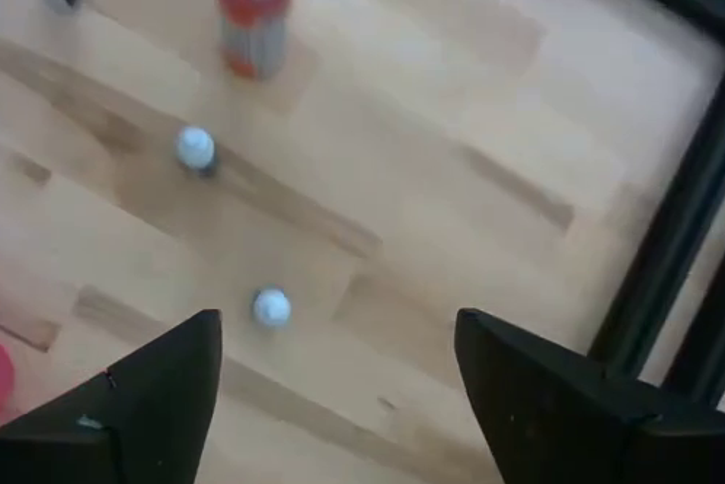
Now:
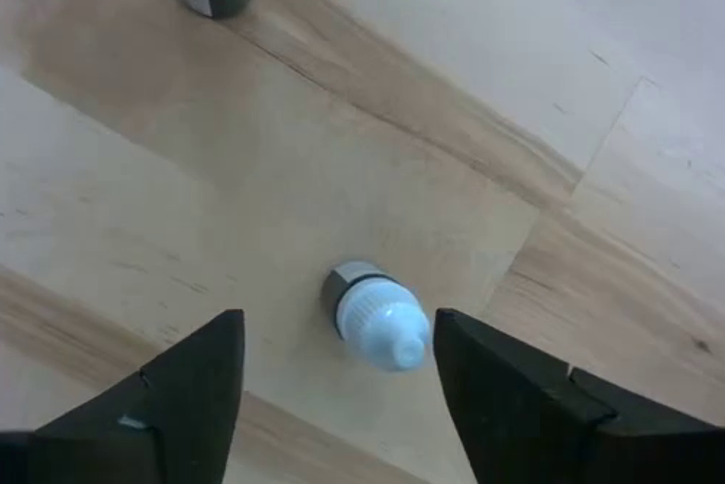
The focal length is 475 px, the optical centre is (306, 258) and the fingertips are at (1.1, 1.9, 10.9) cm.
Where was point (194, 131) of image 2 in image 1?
[194, 229]
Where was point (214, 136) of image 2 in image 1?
[204, 230]
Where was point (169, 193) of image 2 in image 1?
[182, 257]
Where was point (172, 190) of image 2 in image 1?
[184, 256]
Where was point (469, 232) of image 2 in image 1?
[326, 270]
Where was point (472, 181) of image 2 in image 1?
[326, 246]
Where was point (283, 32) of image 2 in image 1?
[235, 182]
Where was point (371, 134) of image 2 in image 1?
[277, 226]
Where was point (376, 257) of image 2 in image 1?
[280, 284]
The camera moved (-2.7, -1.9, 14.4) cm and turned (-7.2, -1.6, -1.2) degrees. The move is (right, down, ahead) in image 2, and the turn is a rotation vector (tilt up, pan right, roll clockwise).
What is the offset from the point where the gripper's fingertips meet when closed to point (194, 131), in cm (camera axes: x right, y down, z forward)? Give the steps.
Match in image 1: (194, 229)
Lens distortion: small
Without the rotation = (194, 229) rotated by (7.2, 1.6, 1.2) degrees = (208, 166)
Shift in y = 166 - 131 = 35 px
Pixels from centre = 166 - 258 = -92 px
Depth = (focal length * move down - pixels from centre * move ahead) / shift = (475 * (-1.9) - (-92) * 14.4) / 35 = (-902.5 - (-1324.8)) / 35 = 422.3 / 35 = 12.1 cm
Right of the camera = (x - centre x) * depth / focal length = (194 - 306) * 12.1 / 475 = -2.9 cm
Down from the camera = (y - centre y) * depth / focal length = (131 - 258) * 12.1 / 475 = -3.2 cm
From the fingertips = (right, down, depth) - fingertips = (-2.9, -3.2, 12.1) - (1.1, 1.9, 10.9) = (-4.0, -5.1, 1.2) cm
Between the fingers? no
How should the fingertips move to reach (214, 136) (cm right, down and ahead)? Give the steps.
Match in image 1: (204, 230)
Lens distortion: small
Without the rotation = (204, 230) rotated by (7.2, 1.6, 1.2) degrees = (218, 168)
Shift in y = 168 - 136 = 32 px
Pixels from centre = 168 - 258 = -90 px
Depth = (focal length * move down - pixels from centre * move ahead) / shift = (475 * (-1.9) - (-90) * 14.4) / 32 = (-902.5 - (-1296)) / 32 = 393.5 / 32 = 12.3 cm
Right of the camera = (x - centre x) * depth / focal length = (214 - 306) * 12.3 / 475 = -2.4 cm
Down from the camera = (y - centre y) * depth / focal length = (136 - 258) * 12.3 / 475 = -3.2 cm
From the fingertips = (right, down, depth) - fingertips = (-2.4, -3.2, 12.3) - (1.1, 1.9, 10.9) = (-3.5, -5.1, 1.4) cm
Between the fingers? no
